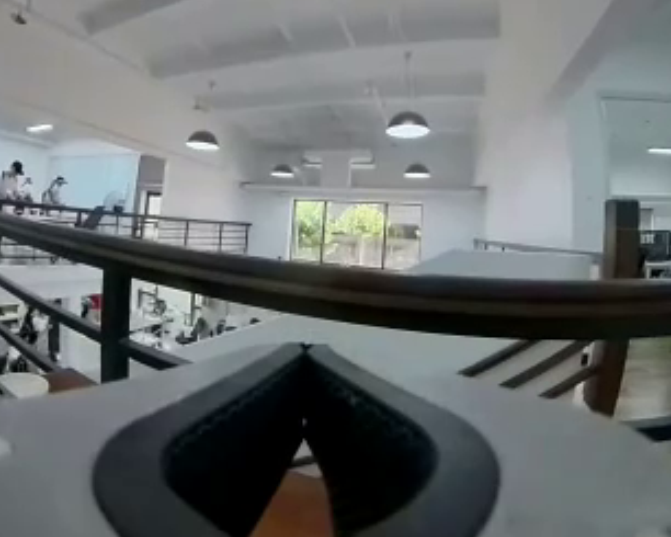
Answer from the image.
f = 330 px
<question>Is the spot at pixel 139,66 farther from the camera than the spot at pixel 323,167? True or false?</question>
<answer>False.</answer>
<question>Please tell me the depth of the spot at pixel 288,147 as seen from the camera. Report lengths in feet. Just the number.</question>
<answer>20.5</answer>
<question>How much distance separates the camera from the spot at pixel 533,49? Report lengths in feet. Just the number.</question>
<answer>7.5</answer>
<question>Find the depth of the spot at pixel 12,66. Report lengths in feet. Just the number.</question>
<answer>8.7</answer>
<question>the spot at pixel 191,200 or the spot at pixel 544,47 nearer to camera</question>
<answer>spot at pixel 544,47</answer>
